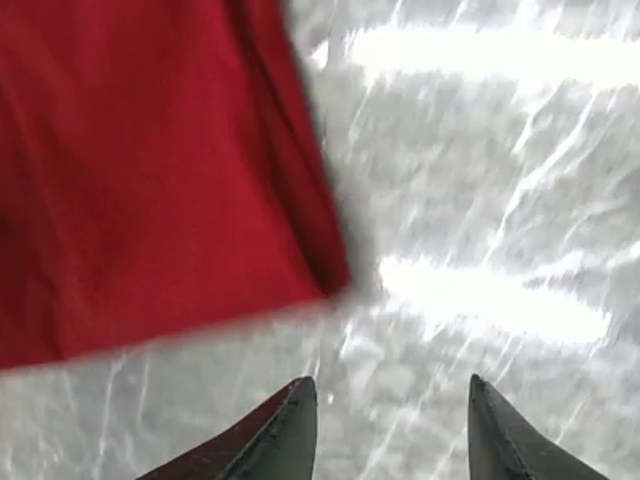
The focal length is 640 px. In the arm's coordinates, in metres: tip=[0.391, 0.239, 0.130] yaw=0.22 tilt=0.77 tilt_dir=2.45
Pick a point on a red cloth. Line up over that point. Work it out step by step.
Red cloth: pixel (92, 88)
Going straight down, the gripper lands at: (554, 288)
Offset right in the image ≈ -0.206 m
Offset up in the image ≈ 0.077 m
Image right, in the arm's axes = (cos(yaw), sin(yaw)) = (cos(0.22), sin(0.22)) = (0.976, 0.218)
Image up, in the arm's axes = (-sin(yaw), cos(yaw)) = (-0.218, 0.976)
Move = offset right · image right + offset up · image up = -0.206 · (0.976, 0.218) + 0.077 · (-0.218, 0.976) = (-0.218, 0.030) m
New position = tip + move = (0.391, 0.239) + (-0.218, 0.030) = (0.173, 0.269) m
Length of the move = √((-0.218)² + 0.030²) = 0.220 m
Already lined up (within 0.02 m)? 0.220 ≥ 0.02, so no
